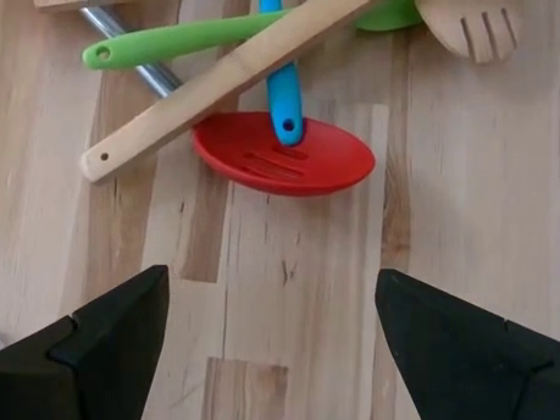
### Find the offset of the slotted wooden spoon near x=473, y=25 from the fingertip point, expressed in the gripper frame. (in centimetres)
11.3 centimeters right, 8.3 centimeters up and 13.0 centimeters forward

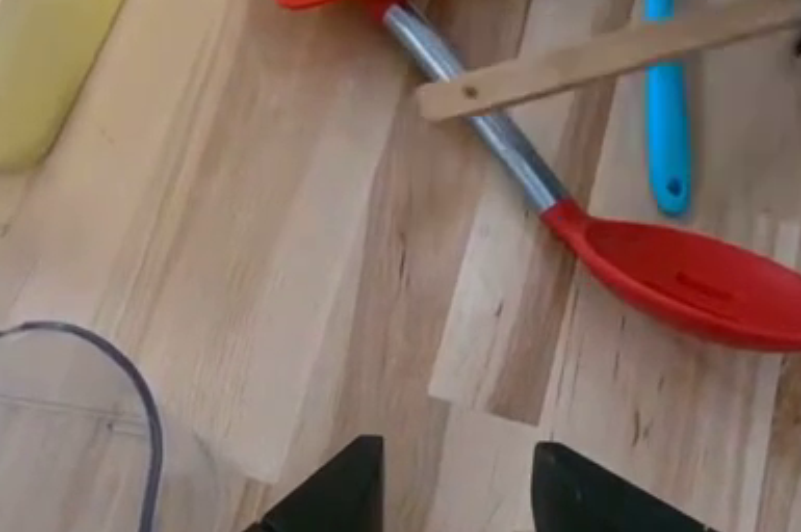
### Find the offset of the wooden handle near x=527, y=77 from the fingertip point, expressed in the gripper frame. (in centimetres)
4.2 centimeters right, 7.2 centimeters up and 19.8 centimeters forward

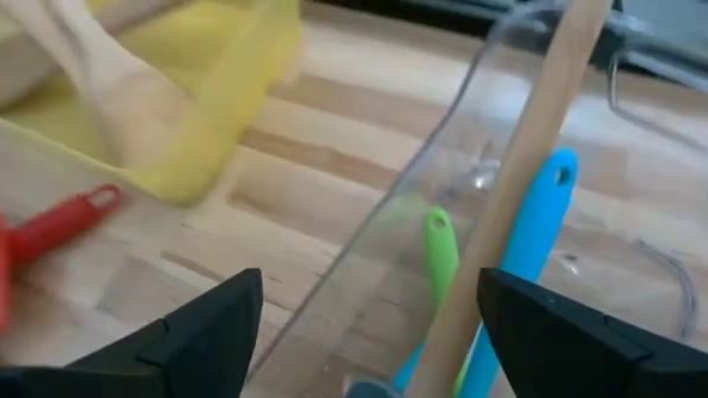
### Find the offset of the wooden utensil near x=10, y=69 from the fingertip point, expressed in the gripper frame. (in centimetres)
26.1 centimeters left, 5.7 centimeters up and 21.5 centimeters forward

